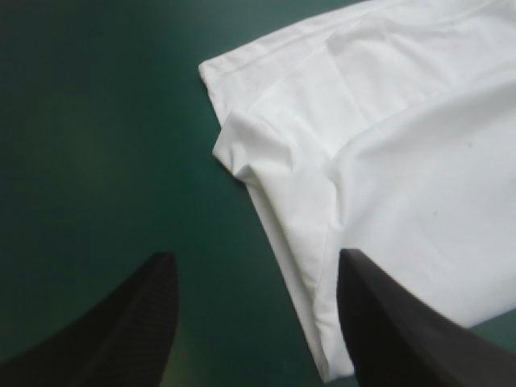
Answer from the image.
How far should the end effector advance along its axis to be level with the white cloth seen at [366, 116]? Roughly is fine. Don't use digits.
Twenty-eight centimetres

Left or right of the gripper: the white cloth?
Right

